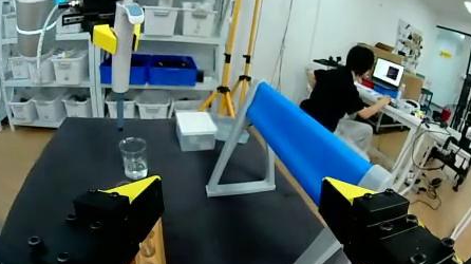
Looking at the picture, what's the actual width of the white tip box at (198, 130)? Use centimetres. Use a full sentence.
Side to side, the width of the white tip box at (198, 130) is about 12 cm.
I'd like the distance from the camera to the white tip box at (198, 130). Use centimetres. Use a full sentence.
The white tip box at (198, 130) has a depth from the camera of 62 cm.
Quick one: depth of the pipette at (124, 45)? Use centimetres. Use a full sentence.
Relative to the camera, the pipette at (124, 45) sits at a depth of 23 cm.
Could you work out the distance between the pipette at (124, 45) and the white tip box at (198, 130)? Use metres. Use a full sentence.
The segment joining the pipette at (124, 45) and the white tip box at (198, 130) has a length of 0.42 m.
